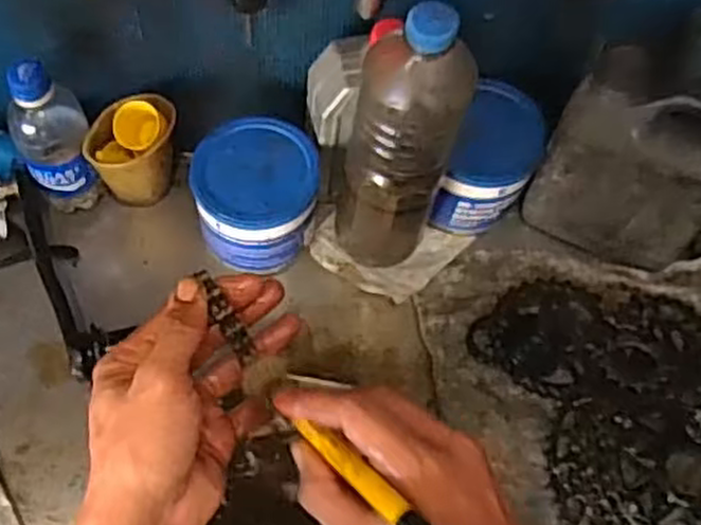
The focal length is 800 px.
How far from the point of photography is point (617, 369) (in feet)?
2.194

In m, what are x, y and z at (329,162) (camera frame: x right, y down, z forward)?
(-0.020, -0.086, 0.698)

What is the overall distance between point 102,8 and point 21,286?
248mm

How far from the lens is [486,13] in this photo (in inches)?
25.87

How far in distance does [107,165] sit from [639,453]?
47.7cm

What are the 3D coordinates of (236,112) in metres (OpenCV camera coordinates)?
(-0.100, -0.129, 0.692)

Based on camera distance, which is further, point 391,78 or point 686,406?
point 686,406

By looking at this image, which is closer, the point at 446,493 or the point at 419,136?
the point at 446,493

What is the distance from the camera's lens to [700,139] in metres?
0.600

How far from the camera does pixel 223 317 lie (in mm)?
432

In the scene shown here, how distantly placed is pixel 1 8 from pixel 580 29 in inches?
17.86

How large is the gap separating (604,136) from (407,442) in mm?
333

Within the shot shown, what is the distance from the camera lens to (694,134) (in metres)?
0.600

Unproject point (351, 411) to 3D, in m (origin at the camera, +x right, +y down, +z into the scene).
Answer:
(-0.001, 0.072, 0.389)

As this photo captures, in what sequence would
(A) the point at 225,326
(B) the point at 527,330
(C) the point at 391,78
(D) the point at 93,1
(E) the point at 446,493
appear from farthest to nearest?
1. (B) the point at 527,330
2. (D) the point at 93,1
3. (C) the point at 391,78
4. (A) the point at 225,326
5. (E) the point at 446,493

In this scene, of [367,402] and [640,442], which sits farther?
[640,442]

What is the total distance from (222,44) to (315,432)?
368 millimetres

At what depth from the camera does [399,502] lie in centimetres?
36.9

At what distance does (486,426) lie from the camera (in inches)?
25.44

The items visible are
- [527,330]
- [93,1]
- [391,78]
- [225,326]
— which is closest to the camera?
[225,326]

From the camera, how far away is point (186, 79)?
665 millimetres

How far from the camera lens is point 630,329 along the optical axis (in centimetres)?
69.1

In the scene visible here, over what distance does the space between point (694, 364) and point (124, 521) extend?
488 mm
